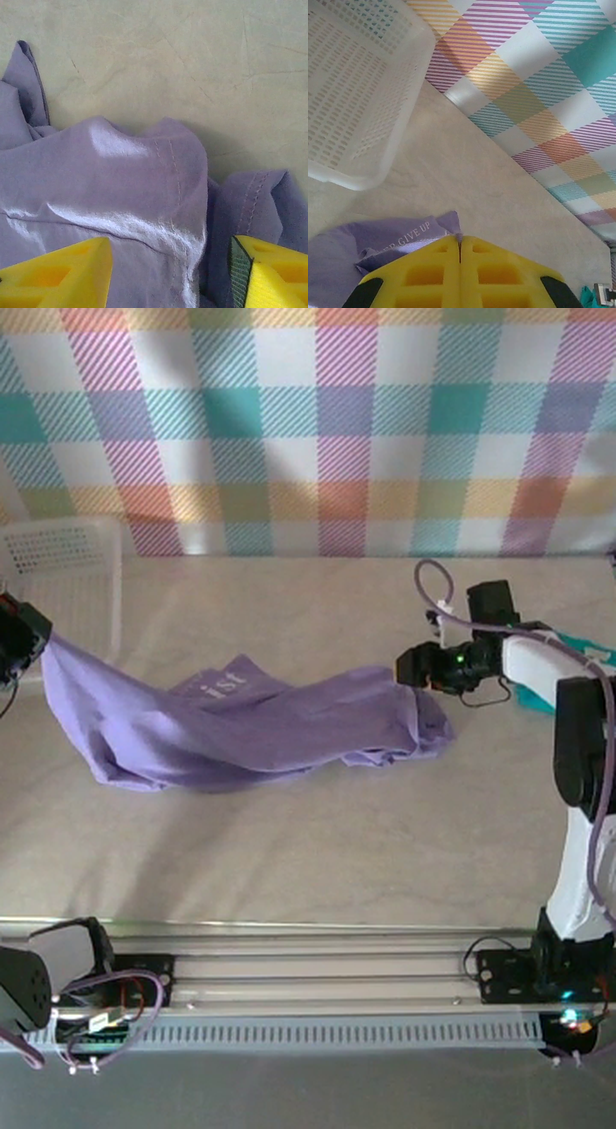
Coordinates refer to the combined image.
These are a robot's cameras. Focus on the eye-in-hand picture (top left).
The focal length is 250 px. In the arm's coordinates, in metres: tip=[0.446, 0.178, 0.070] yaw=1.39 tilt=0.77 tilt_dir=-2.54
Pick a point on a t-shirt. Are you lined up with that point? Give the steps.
T-shirt: pixel (131, 193)
Where the gripper would land, going straight down: (199, 236)
Offset right in the image: about -0.045 m
Offset up in the image: about 0.017 m
Image right, in the arm's axes = (cos(yaw), sin(yaw)) = (cos(1.39), sin(1.39)) = (0.180, 0.984)
Image up, in the arm's axes = (-sin(yaw), cos(yaw)) = (-0.984, 0.180)
Move = offset right * image right + offset up * image up = -0.045 * (0.180, 0.984) + 0.017 * (-0.984, 0.180) = (-0.025, -0.041) m
New position = tip + move = (0.446, 0.178) + (-0.025, -0.041) = (0.421, 0.137) m
Length of the move = sqrt((-0.025)^2 + (-0.041)^2) = 0.048 m
Lined up (within 0.02 m)? 0.048 >= 0.02, so no
